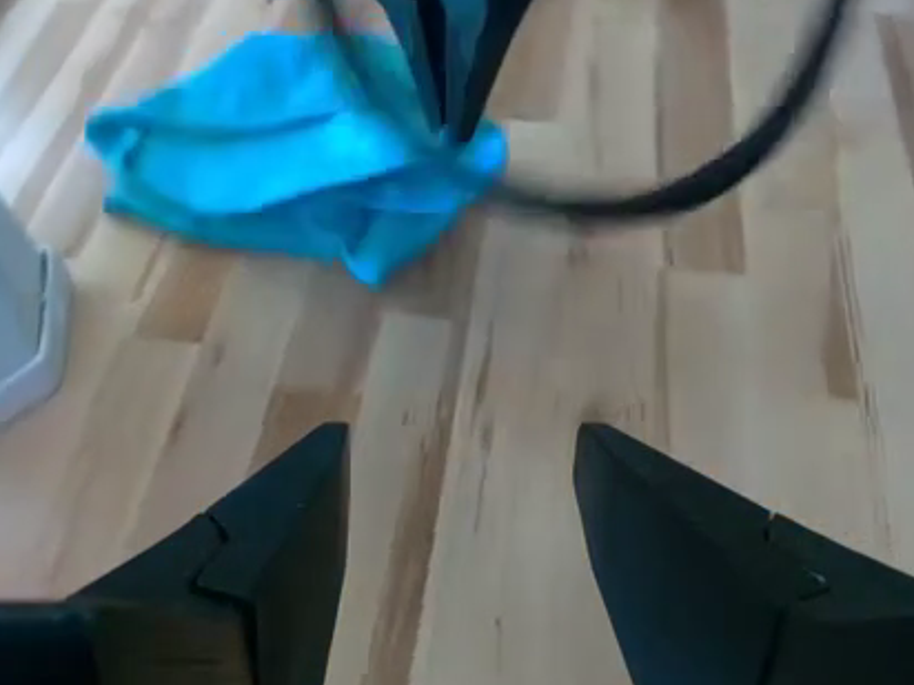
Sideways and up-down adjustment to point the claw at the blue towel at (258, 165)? Left 9.0 centimeters, up 1.0 centimeters.
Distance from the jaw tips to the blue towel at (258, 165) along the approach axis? 28.8 centimeters.
